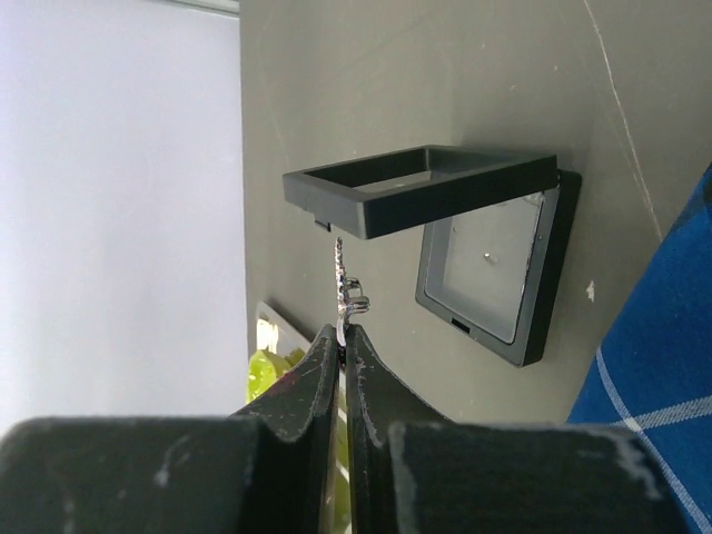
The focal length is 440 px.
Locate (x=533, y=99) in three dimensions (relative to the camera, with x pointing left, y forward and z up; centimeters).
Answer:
(-6.4, 15.6, 6.2)

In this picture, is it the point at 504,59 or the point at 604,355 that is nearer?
the point at 604,355

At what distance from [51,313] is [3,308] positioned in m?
0.05

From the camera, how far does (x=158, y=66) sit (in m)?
0.59

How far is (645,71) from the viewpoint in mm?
121

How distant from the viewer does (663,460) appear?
0.11 m

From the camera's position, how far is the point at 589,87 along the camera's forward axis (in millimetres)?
136

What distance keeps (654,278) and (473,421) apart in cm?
11.5

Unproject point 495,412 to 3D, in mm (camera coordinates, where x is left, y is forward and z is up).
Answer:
(-58, 181, -59)

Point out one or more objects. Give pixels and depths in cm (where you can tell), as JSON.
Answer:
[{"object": "open box", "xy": [486, 261], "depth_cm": 17.5}, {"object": "brooch", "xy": [347, 292]}]

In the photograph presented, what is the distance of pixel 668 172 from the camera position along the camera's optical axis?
11.7 centimetres

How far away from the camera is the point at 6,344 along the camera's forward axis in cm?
55.8

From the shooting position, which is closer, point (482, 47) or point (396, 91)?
point (482, 47)

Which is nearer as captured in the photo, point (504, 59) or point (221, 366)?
point (504, 59)

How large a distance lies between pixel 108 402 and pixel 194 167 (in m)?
0.36

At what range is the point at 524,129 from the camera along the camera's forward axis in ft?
0.53

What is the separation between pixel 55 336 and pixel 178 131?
32.4 centimetres

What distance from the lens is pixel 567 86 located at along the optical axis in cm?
14.3
